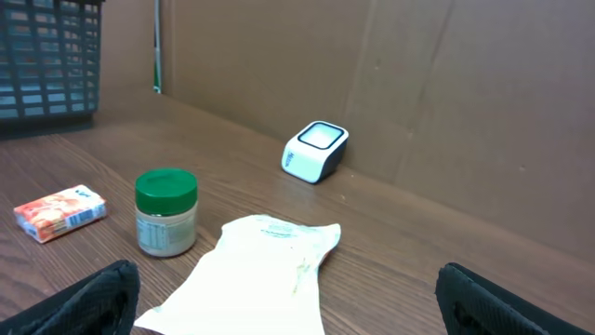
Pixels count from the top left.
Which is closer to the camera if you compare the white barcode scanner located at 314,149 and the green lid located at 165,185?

The green lid.

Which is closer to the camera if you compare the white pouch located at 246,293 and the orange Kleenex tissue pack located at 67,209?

The white pouch.

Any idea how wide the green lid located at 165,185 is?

0.062 metres.

